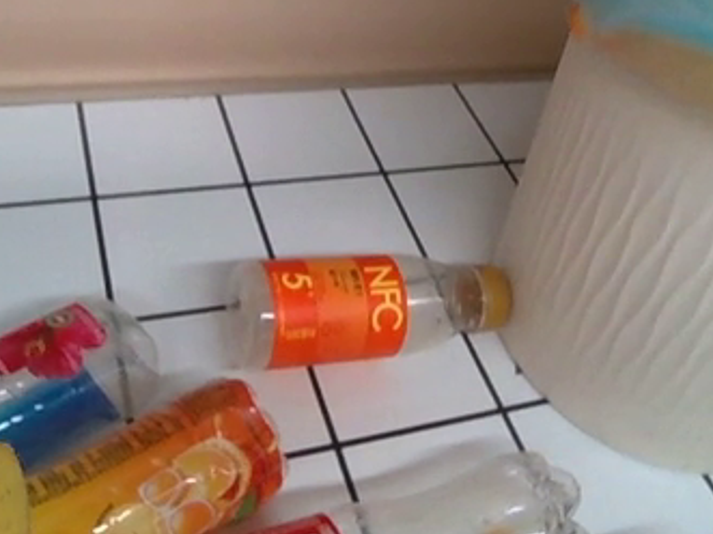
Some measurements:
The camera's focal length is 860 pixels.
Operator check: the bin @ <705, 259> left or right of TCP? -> right
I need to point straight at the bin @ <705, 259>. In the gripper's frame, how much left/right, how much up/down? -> Right by 14.0 cm; down by 12.5 cm
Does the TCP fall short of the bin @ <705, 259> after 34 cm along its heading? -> No
